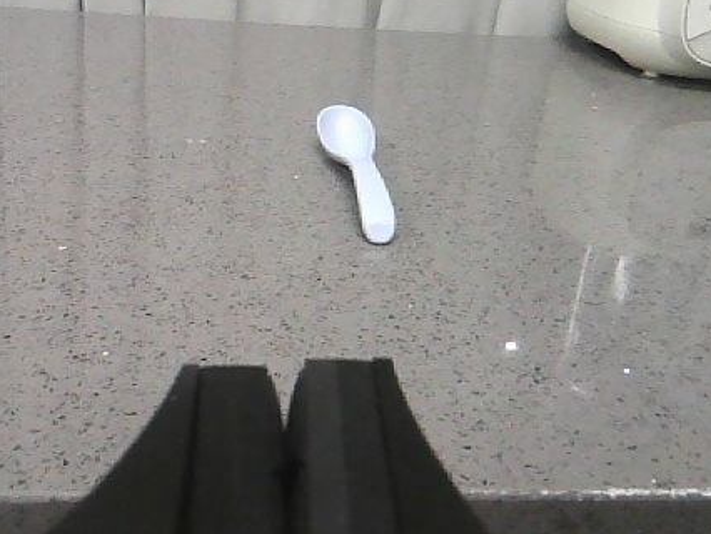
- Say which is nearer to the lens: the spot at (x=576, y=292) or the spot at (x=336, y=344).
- the spot at (x=336, y=344)
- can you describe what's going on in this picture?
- a small white spoon is lying on a speckled grey-brown countertop. dark gripper fingers poke in from the bottom, and part of a cream rounded object shows at the top right. there's a pale surface along the back edge.
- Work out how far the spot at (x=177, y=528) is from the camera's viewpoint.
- 0.078 m
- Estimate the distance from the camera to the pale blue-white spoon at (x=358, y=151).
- 0.483 m
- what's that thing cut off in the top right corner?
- it's a cream-colored rounded object, maybe an appliance, but only its lower part is in view.
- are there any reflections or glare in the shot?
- yes, the shiny surface has some bright spots and streaks of glare, mostly on the right side.
